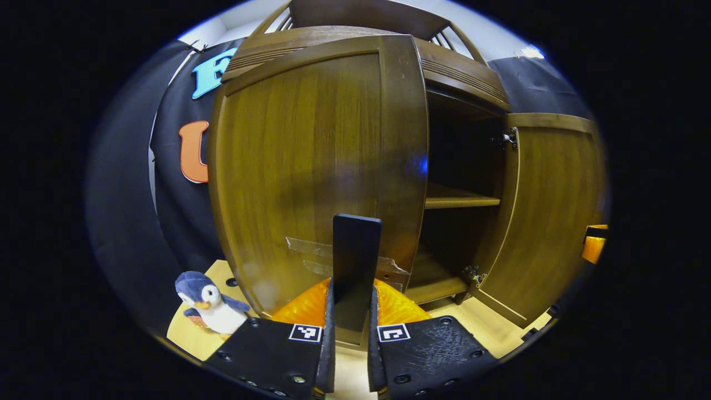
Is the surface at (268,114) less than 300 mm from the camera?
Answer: yes
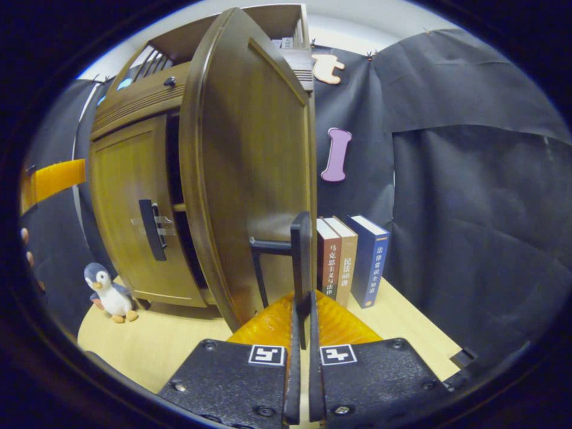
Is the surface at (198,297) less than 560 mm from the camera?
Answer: yes
